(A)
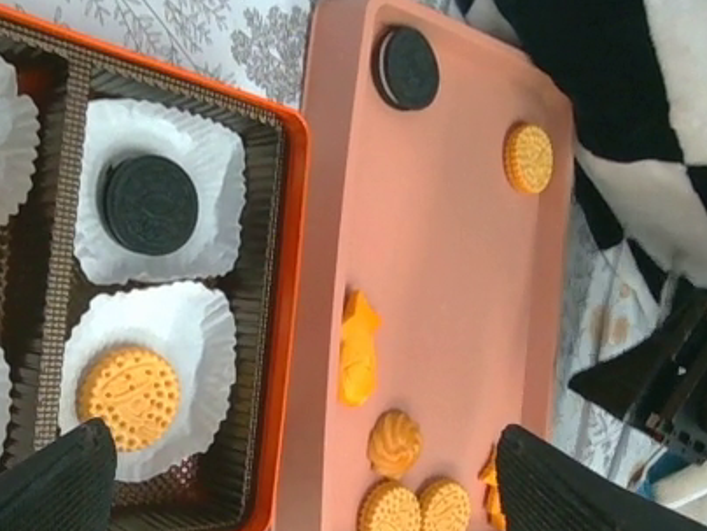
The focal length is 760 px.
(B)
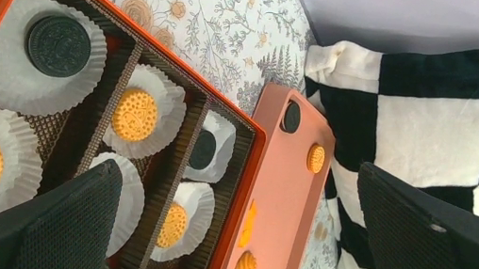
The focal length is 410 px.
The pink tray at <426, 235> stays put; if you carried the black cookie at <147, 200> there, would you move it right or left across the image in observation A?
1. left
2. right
2
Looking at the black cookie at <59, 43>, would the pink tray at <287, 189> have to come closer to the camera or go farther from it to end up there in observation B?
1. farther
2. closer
2
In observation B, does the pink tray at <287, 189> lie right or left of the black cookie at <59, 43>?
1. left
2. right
2
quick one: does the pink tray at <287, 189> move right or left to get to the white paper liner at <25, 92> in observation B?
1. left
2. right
1
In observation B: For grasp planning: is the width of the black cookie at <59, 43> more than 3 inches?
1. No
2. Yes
1
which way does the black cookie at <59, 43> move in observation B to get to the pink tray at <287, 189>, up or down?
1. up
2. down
2
